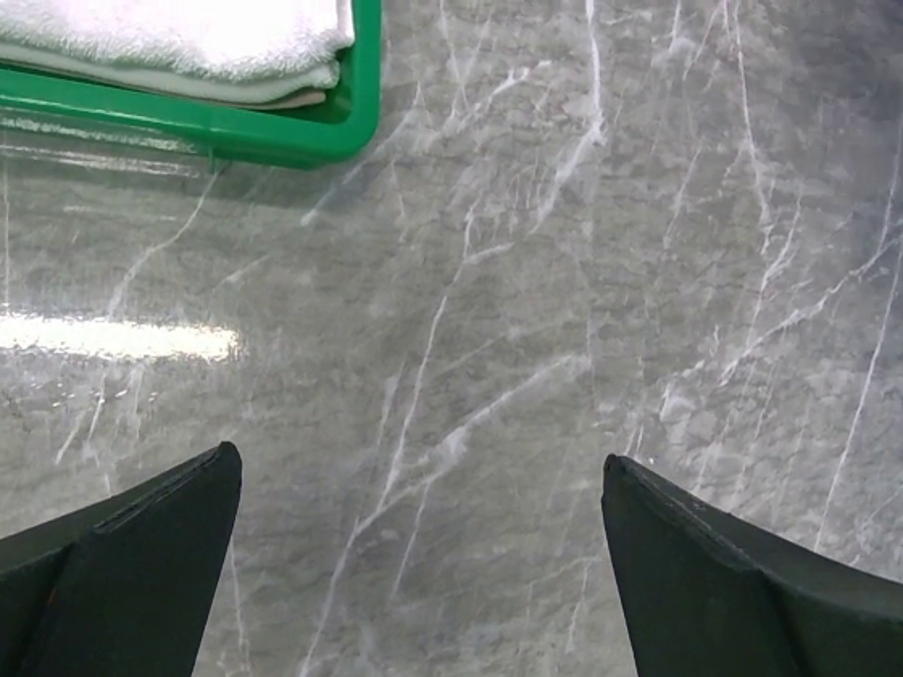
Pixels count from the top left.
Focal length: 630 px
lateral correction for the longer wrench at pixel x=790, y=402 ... no longer wrench in view
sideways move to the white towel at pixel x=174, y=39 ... 9.8 cm left
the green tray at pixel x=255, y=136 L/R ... left
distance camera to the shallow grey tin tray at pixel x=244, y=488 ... not found
